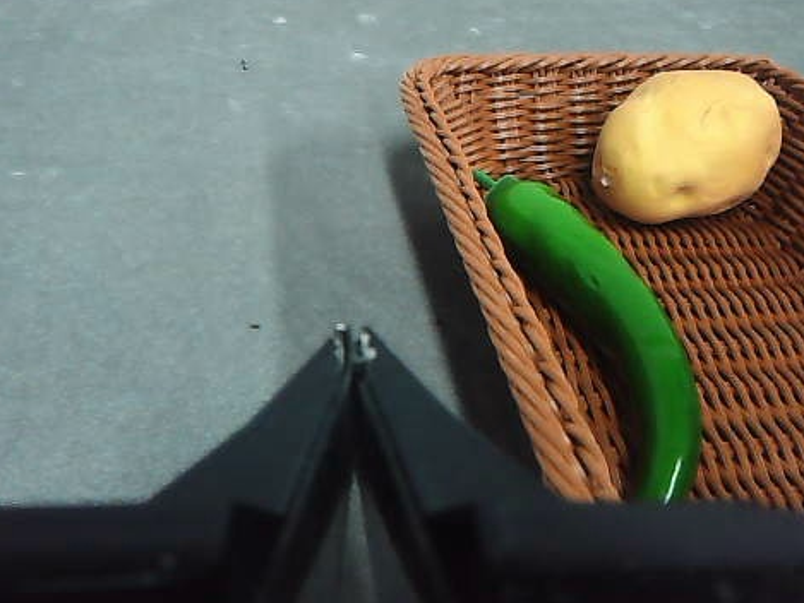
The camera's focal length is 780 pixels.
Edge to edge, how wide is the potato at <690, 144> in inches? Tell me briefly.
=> The potato at <690, 144> has a width of 3.0 inches.
